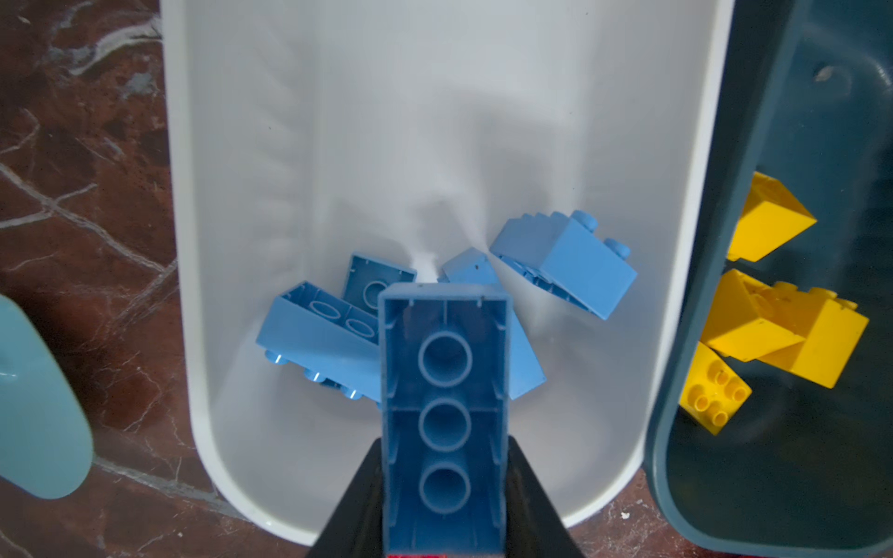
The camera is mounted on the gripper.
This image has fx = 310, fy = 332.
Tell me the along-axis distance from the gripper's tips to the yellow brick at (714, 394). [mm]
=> about 62 mm
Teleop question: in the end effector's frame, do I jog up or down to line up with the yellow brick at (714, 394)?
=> down
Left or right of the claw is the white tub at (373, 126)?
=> left
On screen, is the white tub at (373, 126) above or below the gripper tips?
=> above
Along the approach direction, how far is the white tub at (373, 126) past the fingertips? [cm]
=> about 10.2 cm
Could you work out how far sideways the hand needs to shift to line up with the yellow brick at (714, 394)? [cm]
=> right: 14.8 cm
